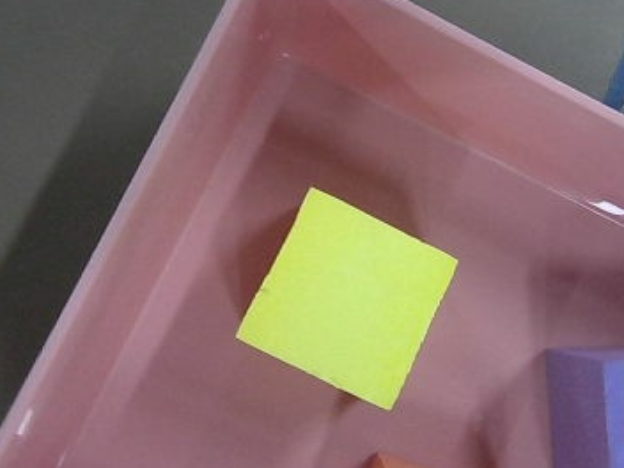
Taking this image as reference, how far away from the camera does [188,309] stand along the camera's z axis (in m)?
0.36

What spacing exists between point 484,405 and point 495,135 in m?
0.12

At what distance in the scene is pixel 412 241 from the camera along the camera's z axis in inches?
12.00

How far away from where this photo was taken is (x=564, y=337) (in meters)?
0.37

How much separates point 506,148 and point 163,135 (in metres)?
0.16

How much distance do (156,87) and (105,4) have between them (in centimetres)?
4.3

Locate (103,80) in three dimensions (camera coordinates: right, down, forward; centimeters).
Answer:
(-9.0, -6.7, 36.4)

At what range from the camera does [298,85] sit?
36.6 centimetres

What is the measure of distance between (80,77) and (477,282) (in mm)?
196

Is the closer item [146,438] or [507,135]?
[507,135]

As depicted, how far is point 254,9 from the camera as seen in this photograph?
0.951 ft

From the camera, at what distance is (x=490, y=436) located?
0.37 m

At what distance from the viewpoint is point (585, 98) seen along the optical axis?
270 mm

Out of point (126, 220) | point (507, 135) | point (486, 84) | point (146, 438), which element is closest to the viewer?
point (126, 220)

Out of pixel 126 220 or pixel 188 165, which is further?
pixel 188 165

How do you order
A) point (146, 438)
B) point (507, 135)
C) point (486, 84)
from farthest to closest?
1. point (146, 438)
2. point (507, 135)
3. point (486, 84)

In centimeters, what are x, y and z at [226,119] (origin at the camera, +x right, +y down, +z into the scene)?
(-3.4, -4.6, 33.5)

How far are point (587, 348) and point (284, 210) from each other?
5.83 inches

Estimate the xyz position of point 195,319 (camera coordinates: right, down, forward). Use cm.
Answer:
(-4.9, 3.6, 36.1)

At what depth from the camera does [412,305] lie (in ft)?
1.00

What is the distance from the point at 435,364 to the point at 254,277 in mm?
88

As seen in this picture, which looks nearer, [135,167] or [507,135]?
[507,135]

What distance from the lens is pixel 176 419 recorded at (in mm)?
359
